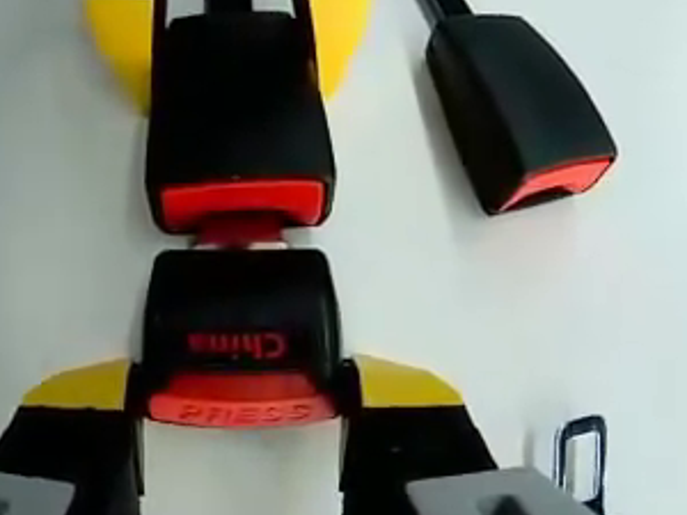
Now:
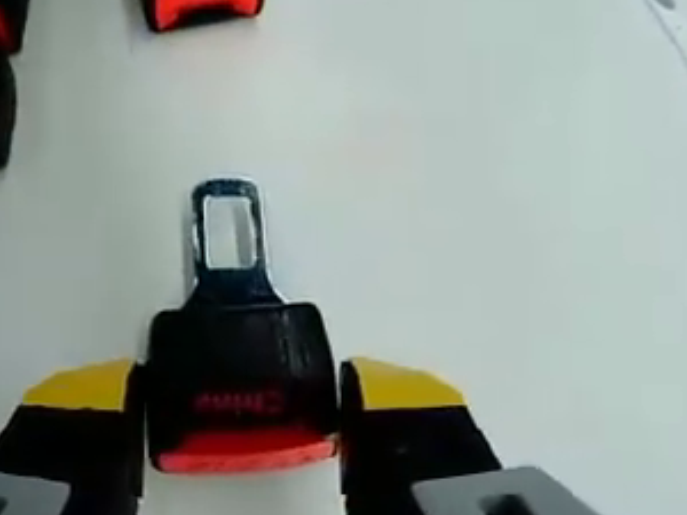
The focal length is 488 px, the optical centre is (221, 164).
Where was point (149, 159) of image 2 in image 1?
[485, 373]
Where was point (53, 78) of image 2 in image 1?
[364, 257]
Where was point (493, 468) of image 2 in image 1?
on the gripper
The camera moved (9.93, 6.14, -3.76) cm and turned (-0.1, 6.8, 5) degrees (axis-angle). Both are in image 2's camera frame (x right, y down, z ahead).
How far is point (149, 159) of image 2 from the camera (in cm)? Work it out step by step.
Same point in image 1: (485, 373)
Lens distortion: too large to triangulate
Depth by eye ~ 17.5 cm
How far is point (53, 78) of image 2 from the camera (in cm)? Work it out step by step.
Same point in image 1: (364, 257)
Lens distortion: too large to triangulate
Depth by eye ~ 19.1 cm
